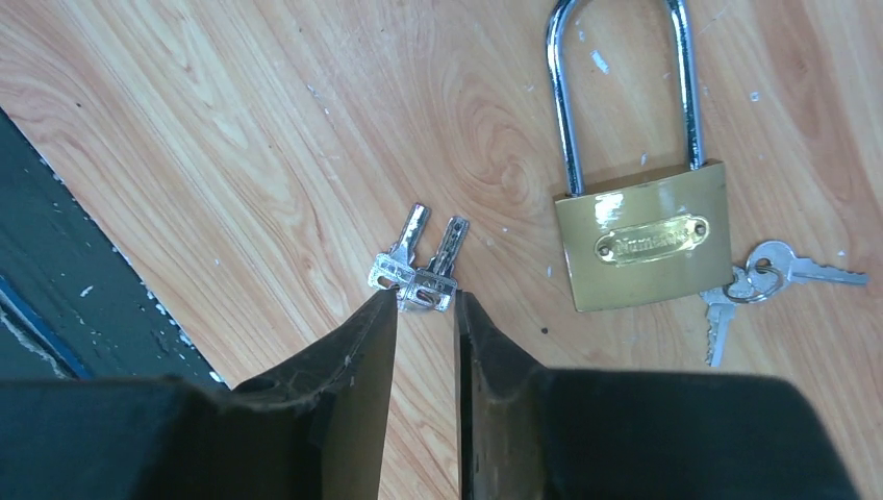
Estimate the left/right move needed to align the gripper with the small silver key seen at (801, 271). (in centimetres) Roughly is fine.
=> 14 cm right
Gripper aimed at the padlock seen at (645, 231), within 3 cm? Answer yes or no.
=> No
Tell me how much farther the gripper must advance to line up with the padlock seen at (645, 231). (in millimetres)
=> 21 mm
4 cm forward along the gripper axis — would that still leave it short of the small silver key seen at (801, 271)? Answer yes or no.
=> No
